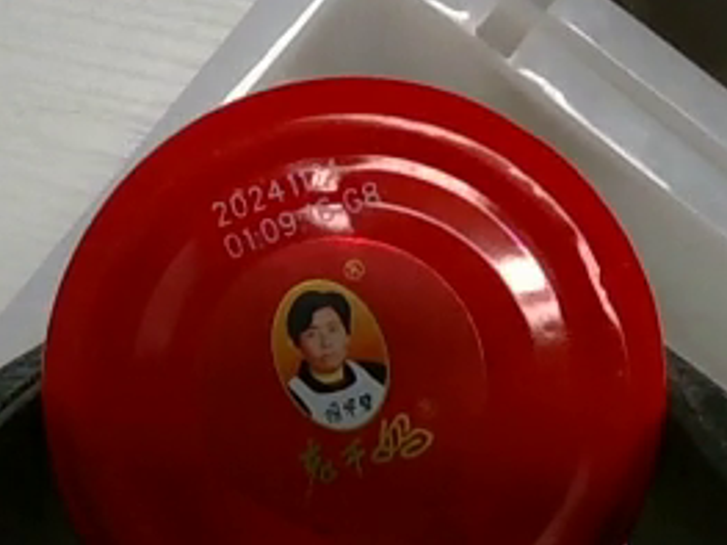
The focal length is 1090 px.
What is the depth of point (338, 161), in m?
0.112
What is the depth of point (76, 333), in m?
0.111
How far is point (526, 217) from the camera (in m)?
0.113
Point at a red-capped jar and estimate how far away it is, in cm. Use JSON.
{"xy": [357, 377], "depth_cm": 11.0}
